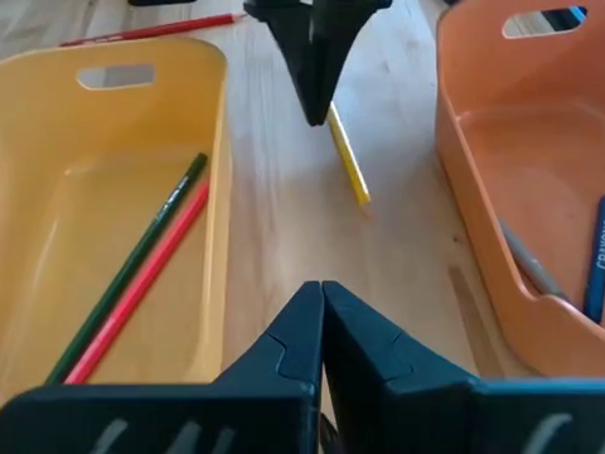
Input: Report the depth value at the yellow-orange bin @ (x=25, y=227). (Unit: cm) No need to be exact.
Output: 24 cm
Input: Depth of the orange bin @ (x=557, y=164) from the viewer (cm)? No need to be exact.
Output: 26 cm
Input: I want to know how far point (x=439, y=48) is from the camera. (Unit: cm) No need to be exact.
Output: 22 cm
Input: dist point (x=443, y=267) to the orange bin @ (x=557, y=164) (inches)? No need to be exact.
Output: 4 in
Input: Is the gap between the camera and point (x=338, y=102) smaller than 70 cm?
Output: yes
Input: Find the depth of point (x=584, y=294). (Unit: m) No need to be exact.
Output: 0.21 m
